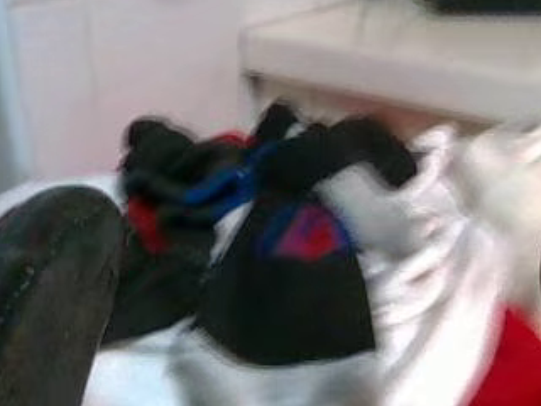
Report the depth value at the spot at pixel (46, 310). Use cm.
7.5 cm.

Depth reading at the spot at pixel (360, 9) in cm?
65.5 cm.

Any idea how far the spot at pixel (158, 384) is from the spot at pixel (382, 349) in cm?
6.9 cm.

Which one's nearer, the spot at pixel (382, 349) or the spot at pixel (92, 127)?
The spot at pixel (382, 349).

Please determine how far apart the spot at pixel (518, 120) and the spot at pixel (92, 127) are. Use cm.
28.9 cm.

